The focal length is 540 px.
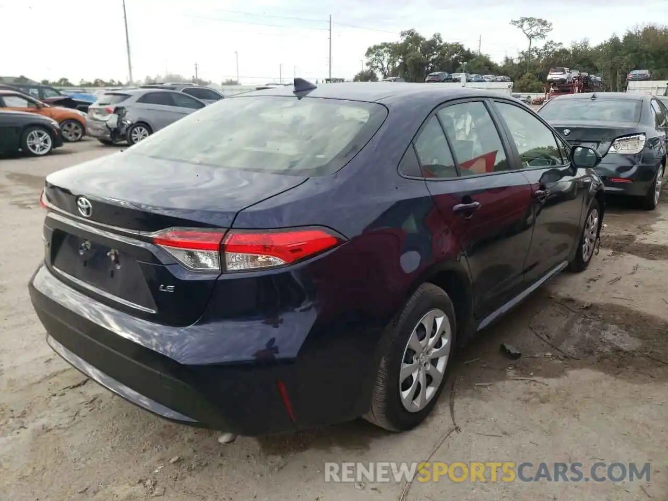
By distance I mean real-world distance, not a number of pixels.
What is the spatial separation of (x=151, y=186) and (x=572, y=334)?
297 centimetres

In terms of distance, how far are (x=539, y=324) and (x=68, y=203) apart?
3140 millimetres

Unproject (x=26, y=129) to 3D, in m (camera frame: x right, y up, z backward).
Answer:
(-6.87, 2.70, -12.14)

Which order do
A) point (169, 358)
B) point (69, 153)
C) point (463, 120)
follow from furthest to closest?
point (69, 153) → point (463, 120) → point (169, 358)

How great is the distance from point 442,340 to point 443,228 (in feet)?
1.93

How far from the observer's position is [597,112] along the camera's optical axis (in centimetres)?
755

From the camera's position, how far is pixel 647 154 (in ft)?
22.2

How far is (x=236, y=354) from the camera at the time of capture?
1936mm

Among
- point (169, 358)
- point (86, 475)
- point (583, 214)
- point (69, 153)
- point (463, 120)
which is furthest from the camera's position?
point (69, 153)

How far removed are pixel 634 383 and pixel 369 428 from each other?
5.34 ft

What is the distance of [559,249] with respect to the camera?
160 inches

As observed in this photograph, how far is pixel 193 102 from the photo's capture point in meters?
14.7

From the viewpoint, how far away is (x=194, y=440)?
2.58 metres

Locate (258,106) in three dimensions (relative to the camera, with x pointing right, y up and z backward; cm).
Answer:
(-42, 80, -303)

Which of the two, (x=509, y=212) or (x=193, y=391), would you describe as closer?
(x=193, y=391)

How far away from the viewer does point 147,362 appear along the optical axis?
6.68 ft

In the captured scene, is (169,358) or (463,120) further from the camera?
(463,120)

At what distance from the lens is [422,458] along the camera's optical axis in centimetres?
248

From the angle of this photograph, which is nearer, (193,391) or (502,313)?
(193,391)

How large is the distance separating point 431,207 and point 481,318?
93 cm

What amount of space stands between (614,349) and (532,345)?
20.4 inches

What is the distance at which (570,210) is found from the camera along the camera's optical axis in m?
4.07

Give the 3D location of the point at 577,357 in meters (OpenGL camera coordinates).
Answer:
(1.54, -0.67, -3.44)
